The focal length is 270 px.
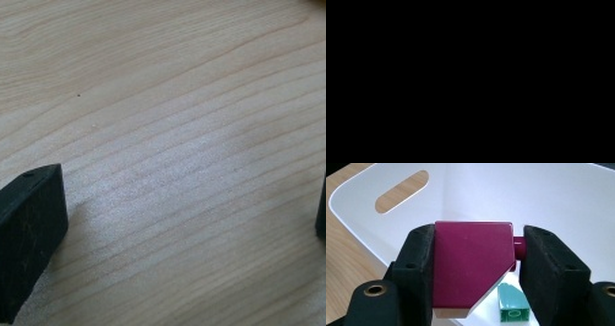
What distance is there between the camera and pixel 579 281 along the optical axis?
0.243 ft

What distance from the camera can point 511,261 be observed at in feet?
0.321

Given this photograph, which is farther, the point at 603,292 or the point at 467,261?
the point at 467,261

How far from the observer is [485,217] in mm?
383

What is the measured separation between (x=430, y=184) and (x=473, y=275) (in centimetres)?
27.5

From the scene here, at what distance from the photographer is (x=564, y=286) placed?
0.074 meters

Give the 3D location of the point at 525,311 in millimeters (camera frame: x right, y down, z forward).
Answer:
(57, 71, 286)

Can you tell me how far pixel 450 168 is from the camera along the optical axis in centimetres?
35.1

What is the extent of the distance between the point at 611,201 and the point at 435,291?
20.5 centimetres

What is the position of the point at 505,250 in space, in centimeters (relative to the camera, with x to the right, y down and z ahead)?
(1.3, 0.2, 10.0)

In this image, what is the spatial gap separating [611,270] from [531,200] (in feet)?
0.360

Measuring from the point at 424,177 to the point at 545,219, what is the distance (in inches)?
11.68

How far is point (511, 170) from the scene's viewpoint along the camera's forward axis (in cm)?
29.9

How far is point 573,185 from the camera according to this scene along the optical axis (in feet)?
0.836

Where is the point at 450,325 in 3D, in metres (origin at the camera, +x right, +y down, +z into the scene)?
(-0.013, 0.050, 0.166)

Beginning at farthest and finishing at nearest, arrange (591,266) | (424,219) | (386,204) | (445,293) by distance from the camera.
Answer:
(386,204)
(424,219)
(591,266)
(445,293)

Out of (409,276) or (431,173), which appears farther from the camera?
(431,173)

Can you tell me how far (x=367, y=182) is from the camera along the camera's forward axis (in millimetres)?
283

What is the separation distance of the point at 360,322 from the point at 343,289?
34.3cm

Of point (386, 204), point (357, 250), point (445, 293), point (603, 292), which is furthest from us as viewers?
point (386, 204)

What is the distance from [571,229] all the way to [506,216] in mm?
90

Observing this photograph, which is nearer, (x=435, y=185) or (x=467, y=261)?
(x=467, y=261)

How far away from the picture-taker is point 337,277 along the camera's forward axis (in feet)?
1.241
